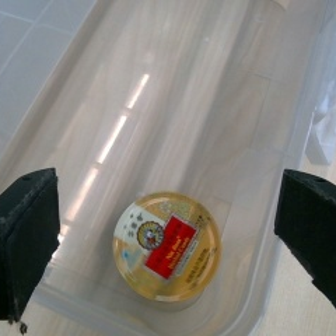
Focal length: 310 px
From the lens, the round gold-lidded jar @ column 167, row 247 is about 0.210 m away.
Measured across, the round gold-lidded jar @ column 167, row 247 comes to 0.074 m.
